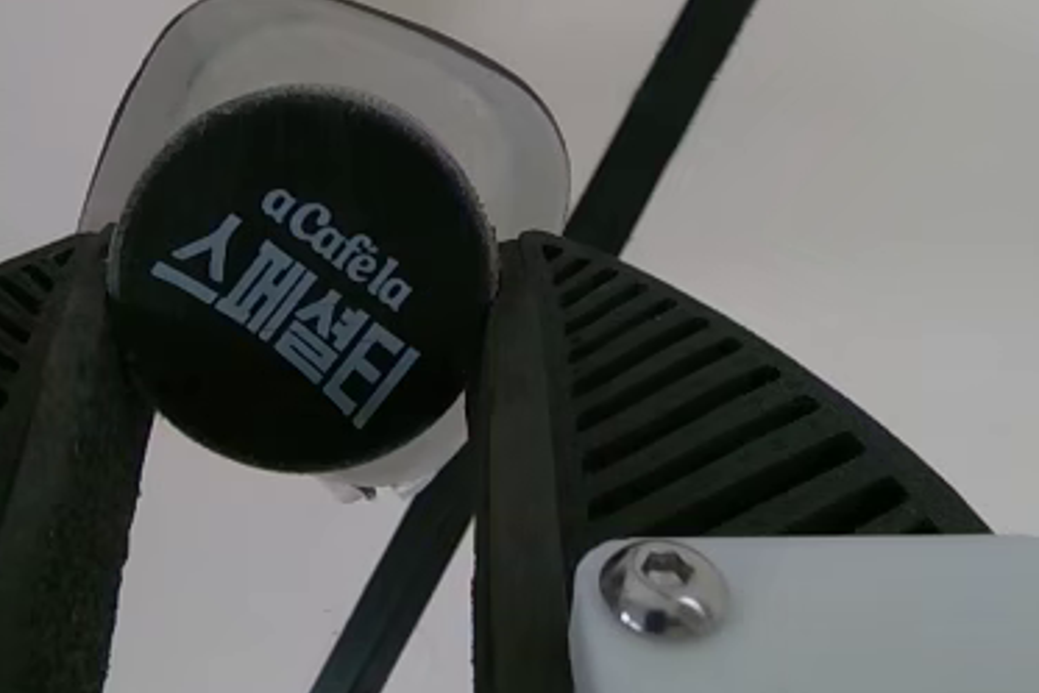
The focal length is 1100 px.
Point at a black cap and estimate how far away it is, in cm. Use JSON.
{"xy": [305, 240], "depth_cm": 10.5}
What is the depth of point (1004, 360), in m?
0.33
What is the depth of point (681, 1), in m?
0.33
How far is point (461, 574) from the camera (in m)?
0.32
